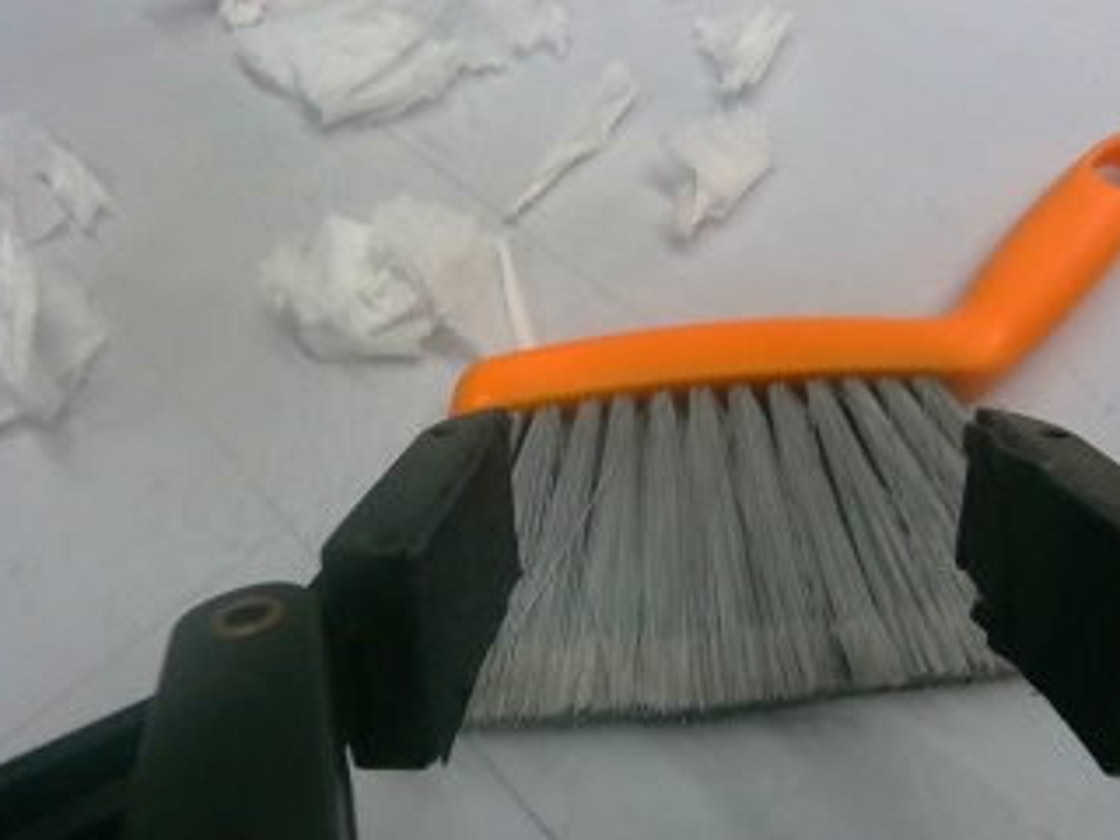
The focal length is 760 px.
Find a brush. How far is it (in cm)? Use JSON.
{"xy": [740, 463], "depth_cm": 15.2}
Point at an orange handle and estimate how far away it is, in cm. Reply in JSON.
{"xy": [964, 348], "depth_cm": 16.5}
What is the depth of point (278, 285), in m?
0.194
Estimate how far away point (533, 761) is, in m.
0.133
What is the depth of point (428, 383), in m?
0.179
